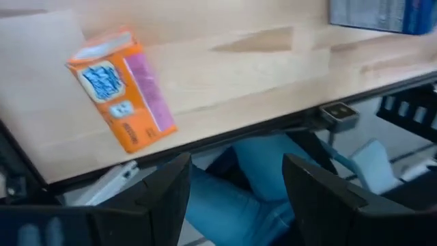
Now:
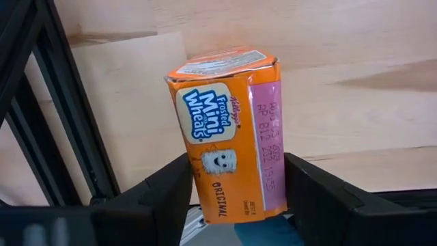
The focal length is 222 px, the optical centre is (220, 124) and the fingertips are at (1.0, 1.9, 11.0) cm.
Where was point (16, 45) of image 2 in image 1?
out of view
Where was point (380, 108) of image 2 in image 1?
[242, 65]
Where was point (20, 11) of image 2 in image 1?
out of view
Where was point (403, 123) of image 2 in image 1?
[258, 74]
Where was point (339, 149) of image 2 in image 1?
[221, 98]
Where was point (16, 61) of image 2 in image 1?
out of view
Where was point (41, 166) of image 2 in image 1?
out of view
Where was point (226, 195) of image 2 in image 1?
[133, 129]
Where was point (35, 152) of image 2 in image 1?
out of view
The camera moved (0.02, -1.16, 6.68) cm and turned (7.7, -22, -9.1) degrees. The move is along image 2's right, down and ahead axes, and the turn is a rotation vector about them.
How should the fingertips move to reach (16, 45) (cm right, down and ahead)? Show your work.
In image 1: out of view, so can't triangulate
Estimated depth ≈ 15.1 cm
Right of the camera ≈ -14.1 cm
Down from the camera ≈ -5.5 cm
Offset = (right, down, depth) − fingertips = (-14.1, -5.5, 15.1) − (1.0, 1.9, 11.0) = (-15.1, -7.4, 4.1) cm
Would the fingertips close on that exact spot? no
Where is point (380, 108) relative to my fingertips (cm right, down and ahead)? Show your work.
In image 1: (242, 65)
Lens distortion: small
With the camera's turn undone = (242, 65) rotated by (-7.7, 22, 9.1) degrees = (342, 103)
Shift in x = 342 − 380 = -38 px
Pixels from centre = 342 − 220 = 122 px
Depth = (focal length × move right − pixels from centre × move ahead) ÷ shift = (222 × 0.02 − 122 × 6.68) ÷ (-38) = (4.44 − 814.96) ÷ (-38) = -810.52 ÷ (-38) = 21.3 cm
Right of the camera ≈ 15.6 cm
Down from the camera ≈ -1.6 cm
Offset = (right, down, depth) − fingertips = (15.6, -1.6, 21.3) − (1.0, 1.9, 11.0) = (14.6, -3.5, 10.3) cm
Would the fingertips close on that exact spot? no
